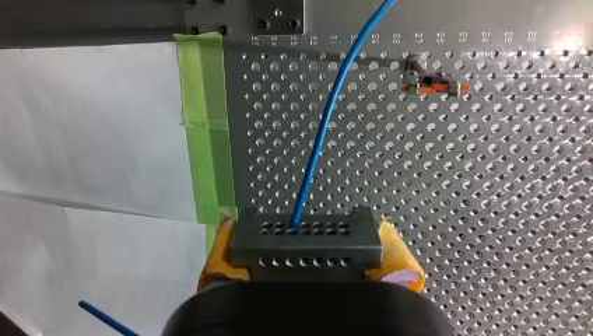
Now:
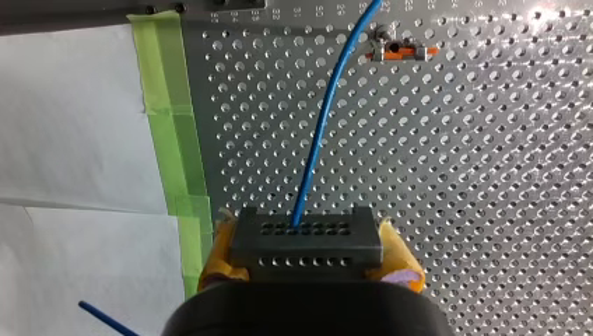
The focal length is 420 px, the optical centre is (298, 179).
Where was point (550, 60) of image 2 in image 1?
[576, 96]
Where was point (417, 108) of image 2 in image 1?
[443, 135]
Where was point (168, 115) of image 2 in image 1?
[204, 128]
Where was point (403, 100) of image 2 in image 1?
[430, 126]
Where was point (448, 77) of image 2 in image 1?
[475, 107]
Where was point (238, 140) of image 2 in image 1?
[269, 155]
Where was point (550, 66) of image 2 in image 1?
[575, 101]
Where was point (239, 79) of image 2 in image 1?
[274, 98]
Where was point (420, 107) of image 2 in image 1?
[446, 133]
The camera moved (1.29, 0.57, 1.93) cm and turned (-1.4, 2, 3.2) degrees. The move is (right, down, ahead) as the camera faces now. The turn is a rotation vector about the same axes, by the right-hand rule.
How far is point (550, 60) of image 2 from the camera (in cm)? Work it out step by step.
In image 1: (576, 96)
Lens distortion: small
With the camera's turn undone = (576, 96) rotated by (1.4, -2, -3.2) degrees = (552, 72)
Disparity in y = 72 − 60 = 12 px
Pixels from centre = 72 − 179 = -107 px
Depth = (focal length × move down − pixels from centre × move ahead) / disparity = (420 × 0.57 − (-107) × 1.93) / 12 = (239.4 − (-206.51)) / 12 = 445.91 / 12 = 37.2 cm
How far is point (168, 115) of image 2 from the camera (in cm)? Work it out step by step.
In image 1: (204, 128)
Lens distortion: small
With the camera's turn undone = (204, 128) rotated by (1.4, -2, -3.2) degrees = (185, 123)
Disparity in x = 185 − 168 = 17 px
Pixels from centre = 185 − 298 = -113 px
Depth = (focal length × move right − pixels from centre × move ahead) / disparity = (420 × 1.29 − (-113) × 1.93) / 17 = (541.8 − (-218.09)) / 17 = 759.89 / 17 = 44.7 cm
